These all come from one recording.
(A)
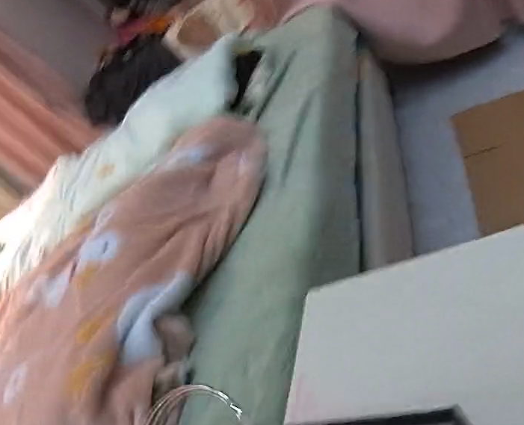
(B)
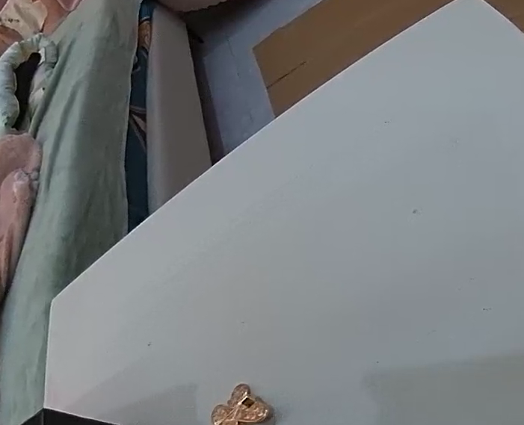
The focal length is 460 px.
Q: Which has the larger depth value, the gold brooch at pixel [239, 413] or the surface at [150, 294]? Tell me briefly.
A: Farther: the surface at [150, 294]
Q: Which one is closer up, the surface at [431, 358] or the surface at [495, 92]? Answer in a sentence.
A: The surface at [431, 358] is nearer.
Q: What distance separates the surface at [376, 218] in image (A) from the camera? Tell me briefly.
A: Estimated at 732 millimeters.
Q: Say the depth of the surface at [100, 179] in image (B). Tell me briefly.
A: Maybe 628 millimeters.
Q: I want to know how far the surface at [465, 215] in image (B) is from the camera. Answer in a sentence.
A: It's about 186 millimeters away.
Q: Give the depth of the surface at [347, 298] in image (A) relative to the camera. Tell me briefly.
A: Depth: 367 millimeters.
